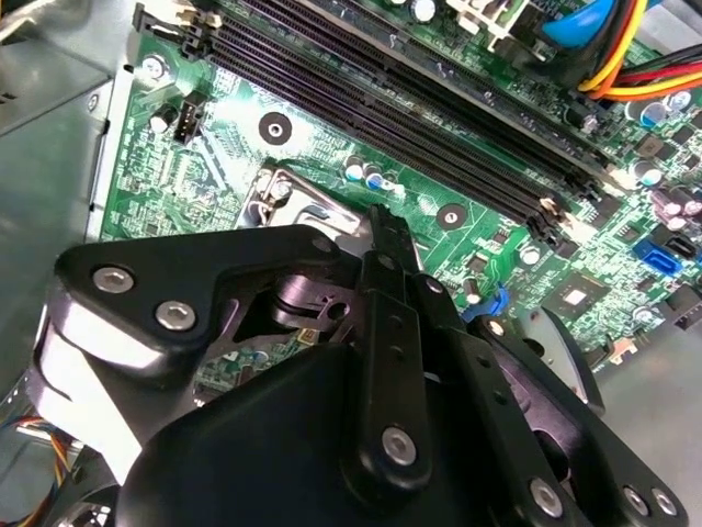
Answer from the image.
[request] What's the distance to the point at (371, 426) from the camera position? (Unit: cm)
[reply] Looks like 6.4 centimetres.
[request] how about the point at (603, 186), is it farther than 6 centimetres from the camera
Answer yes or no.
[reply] yes
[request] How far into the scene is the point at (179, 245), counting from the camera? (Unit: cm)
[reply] It's 8.6 centimetres away.
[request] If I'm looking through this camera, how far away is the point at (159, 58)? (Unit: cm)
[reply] Its depth is about 14.1 centimetres.
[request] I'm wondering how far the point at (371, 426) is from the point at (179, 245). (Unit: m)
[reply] It comes to 0.051 metres.
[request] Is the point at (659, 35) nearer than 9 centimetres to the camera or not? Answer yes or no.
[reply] no
